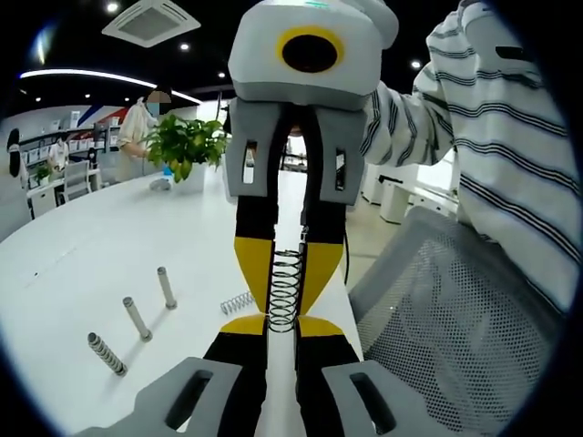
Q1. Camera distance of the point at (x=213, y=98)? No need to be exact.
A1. The point at (x=213, y=98) lies at roughly 4.43 meters from the camera.

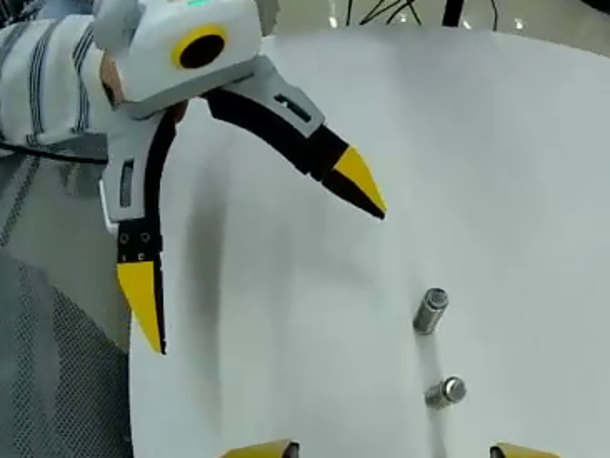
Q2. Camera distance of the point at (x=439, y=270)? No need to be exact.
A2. The point at (x=439, y=270) lies at roughly 0.26 meters from the camera.

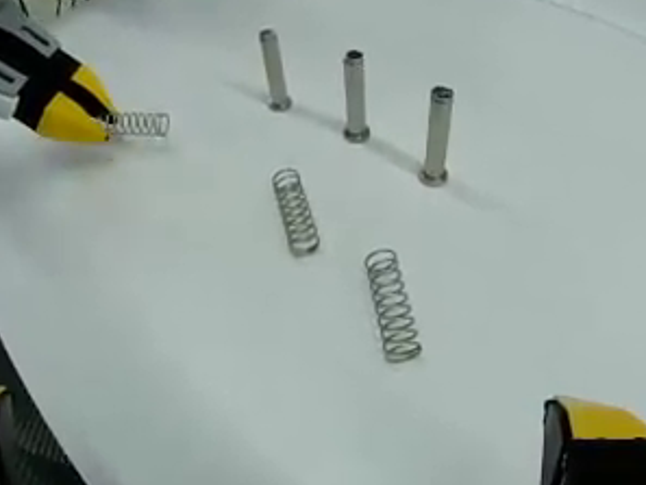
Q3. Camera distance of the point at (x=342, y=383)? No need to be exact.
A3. The point at (x=342, y=383) lies at roughly 0.19 meters from the camera.

